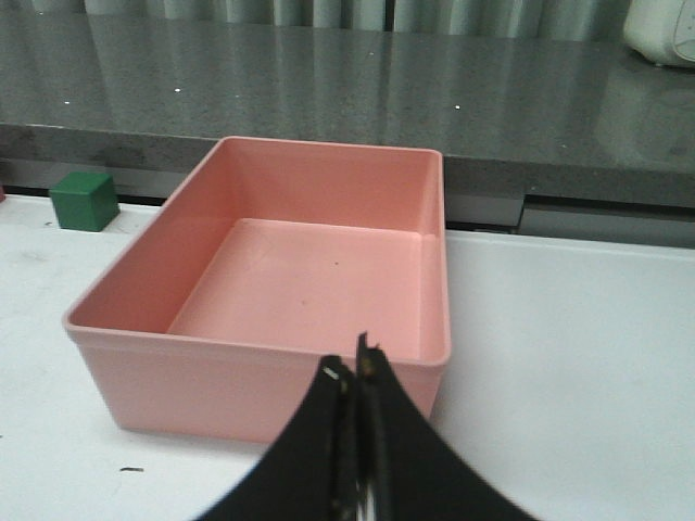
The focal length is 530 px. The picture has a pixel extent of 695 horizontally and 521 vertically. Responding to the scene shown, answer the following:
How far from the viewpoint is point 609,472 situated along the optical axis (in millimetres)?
365

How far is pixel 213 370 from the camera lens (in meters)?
0.331

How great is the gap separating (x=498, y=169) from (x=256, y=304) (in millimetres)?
295

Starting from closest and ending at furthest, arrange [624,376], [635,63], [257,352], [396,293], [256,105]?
[257,352]
[624,376]
[396,293]
[256,105]
[635,63]

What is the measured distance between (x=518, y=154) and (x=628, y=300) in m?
0.185

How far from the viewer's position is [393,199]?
1.942 ft

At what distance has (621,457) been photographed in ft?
1.230

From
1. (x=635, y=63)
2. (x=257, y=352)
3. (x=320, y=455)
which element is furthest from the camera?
(x=635, y=63)

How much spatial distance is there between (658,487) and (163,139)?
55.6 cm

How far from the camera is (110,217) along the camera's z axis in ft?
2.042

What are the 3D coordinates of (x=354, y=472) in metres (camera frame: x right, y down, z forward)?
(0.002, 0.042, 0.100)

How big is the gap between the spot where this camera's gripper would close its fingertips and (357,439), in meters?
0.016

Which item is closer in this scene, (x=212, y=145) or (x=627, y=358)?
(x=627, y=358)

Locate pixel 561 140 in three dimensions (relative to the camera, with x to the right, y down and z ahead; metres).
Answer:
(0.250, -0.123, 0.619)

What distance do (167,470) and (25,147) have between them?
1.520 feet

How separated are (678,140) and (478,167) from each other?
250 millimetres

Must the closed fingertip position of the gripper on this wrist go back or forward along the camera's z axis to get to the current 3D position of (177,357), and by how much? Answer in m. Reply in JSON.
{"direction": "forward", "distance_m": 0.212}

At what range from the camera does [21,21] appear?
1085 millimetres

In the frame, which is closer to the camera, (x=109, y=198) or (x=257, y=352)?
(x=257, y=352)

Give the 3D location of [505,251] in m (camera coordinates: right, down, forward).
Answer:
(0.177, 0.004, 0.588)

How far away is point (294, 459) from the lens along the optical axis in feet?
0.247

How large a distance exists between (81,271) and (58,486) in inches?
9.75

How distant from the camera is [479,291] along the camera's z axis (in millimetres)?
527

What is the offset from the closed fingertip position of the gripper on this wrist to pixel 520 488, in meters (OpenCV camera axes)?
(0.113, 0.126, 0.237)

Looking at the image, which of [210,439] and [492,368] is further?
[492,368]

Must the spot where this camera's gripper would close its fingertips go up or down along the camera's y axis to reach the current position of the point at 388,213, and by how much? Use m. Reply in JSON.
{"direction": "up", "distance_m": 0.071}

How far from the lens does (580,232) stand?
616 mm
